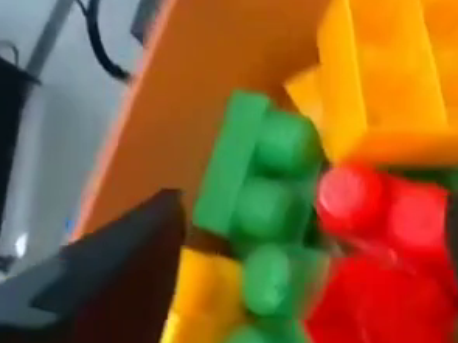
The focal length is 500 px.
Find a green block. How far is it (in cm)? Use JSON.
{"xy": [255, 207], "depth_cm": 21.0}
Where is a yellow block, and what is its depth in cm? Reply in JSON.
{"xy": [416, 98], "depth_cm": 18.8}
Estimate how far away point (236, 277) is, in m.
0.196
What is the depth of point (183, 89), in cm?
20.8
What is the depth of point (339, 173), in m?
0.187
